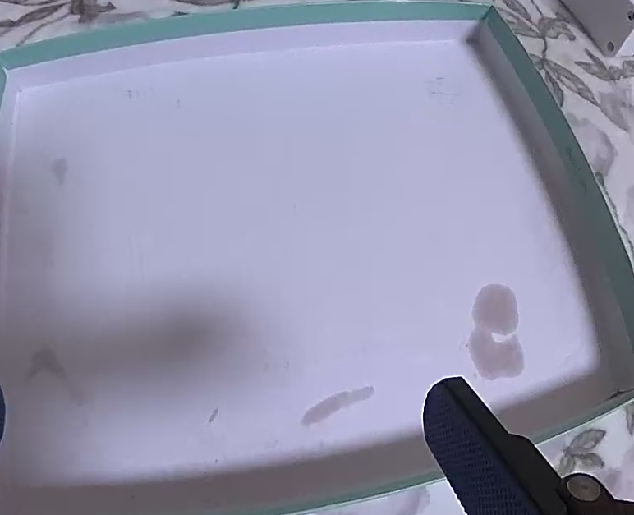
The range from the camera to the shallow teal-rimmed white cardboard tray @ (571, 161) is 242 mm.
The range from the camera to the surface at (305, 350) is 205 mm.
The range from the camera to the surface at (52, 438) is 174 mm.
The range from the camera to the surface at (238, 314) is 207 mm.
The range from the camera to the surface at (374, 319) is 214 mm.
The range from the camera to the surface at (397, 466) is 192 mm.
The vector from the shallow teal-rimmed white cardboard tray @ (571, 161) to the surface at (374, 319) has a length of 138 mm.
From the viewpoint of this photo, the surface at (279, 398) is 196 mm away.
